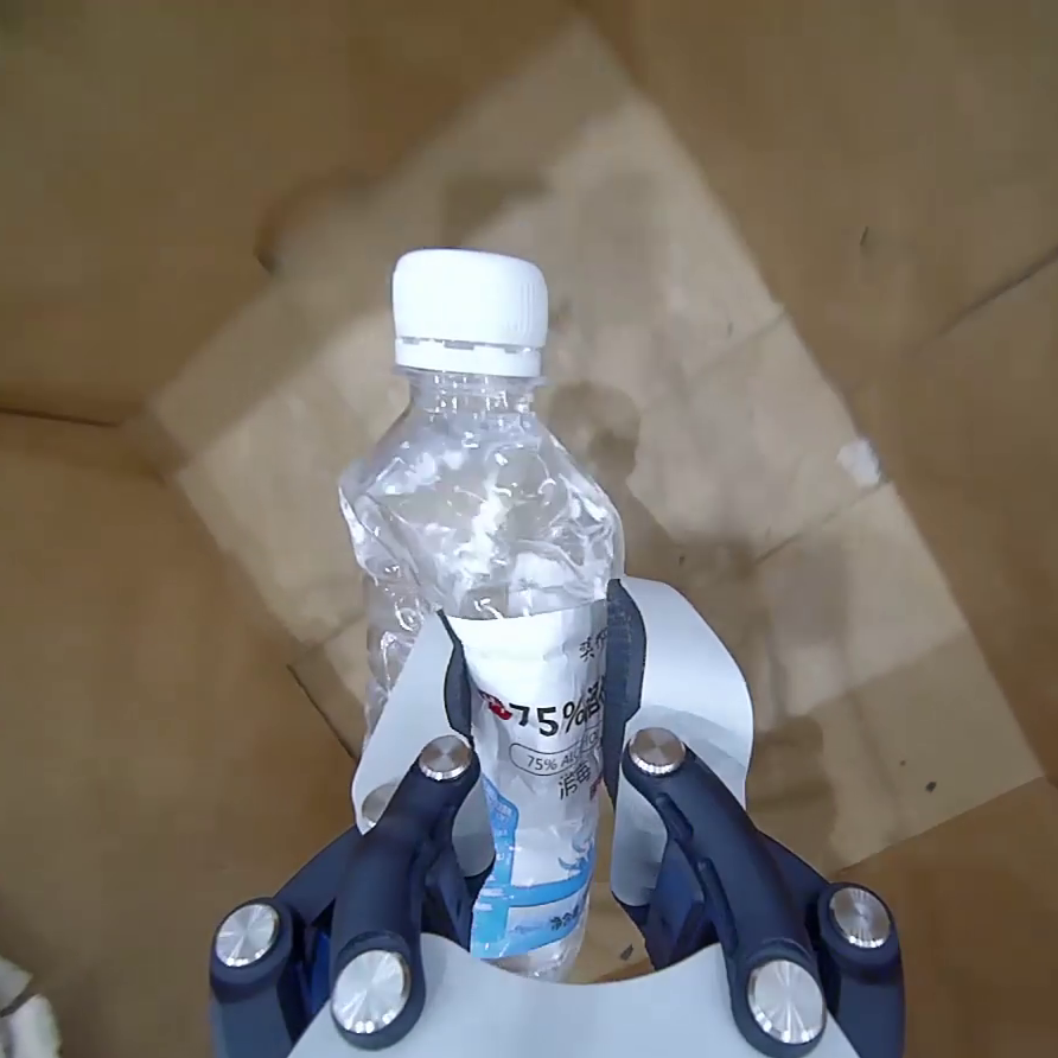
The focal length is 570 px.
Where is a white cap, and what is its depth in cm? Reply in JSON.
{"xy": [466, 310], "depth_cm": 9.8}
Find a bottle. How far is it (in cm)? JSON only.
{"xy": [471, 514], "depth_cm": 10.6}
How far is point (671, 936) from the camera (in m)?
0.083
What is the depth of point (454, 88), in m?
0.154
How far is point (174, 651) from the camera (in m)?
0.187
